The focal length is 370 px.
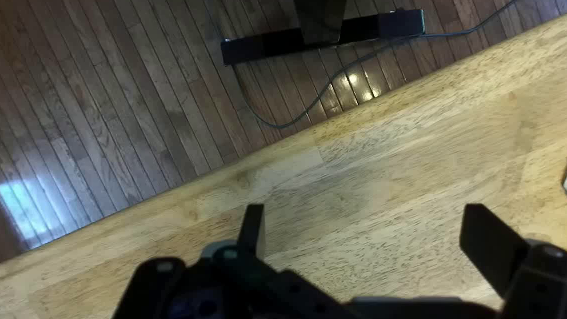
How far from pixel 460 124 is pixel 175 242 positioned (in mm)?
309

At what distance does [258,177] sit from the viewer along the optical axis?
0.373m

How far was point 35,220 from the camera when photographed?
4.578ft

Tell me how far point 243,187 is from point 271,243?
6.5 centimetres

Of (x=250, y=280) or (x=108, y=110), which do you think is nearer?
(x=250, y=280)

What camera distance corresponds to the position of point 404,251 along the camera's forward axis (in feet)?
1.208

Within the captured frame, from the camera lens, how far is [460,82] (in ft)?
1.123

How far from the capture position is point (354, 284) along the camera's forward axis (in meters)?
0.378

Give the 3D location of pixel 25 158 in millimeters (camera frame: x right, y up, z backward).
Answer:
(-936, 2, -1369)

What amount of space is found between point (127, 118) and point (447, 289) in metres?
1.216

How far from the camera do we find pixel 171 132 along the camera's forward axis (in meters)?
1.301

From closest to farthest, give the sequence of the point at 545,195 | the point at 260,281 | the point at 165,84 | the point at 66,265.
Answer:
the point at 260,281 → the point at 545,195 → the point at 66,265 → the point at 165,84

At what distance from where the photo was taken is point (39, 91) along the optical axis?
1331 millimetres

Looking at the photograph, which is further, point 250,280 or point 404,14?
point 404,14

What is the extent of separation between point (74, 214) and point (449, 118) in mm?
1406

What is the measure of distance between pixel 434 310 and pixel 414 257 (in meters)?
0.300

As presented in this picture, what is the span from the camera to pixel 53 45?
4.285 ft

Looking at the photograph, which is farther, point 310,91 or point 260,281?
point 310,91

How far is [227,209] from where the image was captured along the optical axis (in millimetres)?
378

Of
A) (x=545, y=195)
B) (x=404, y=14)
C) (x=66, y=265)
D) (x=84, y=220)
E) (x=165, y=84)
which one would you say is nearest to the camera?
(x=545, y=195)

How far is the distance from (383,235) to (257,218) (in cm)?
26.0

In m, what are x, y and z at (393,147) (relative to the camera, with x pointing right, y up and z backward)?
(0.108, 0.012, -0.356)

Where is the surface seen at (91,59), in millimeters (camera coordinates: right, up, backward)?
(-662, 344, -1299)
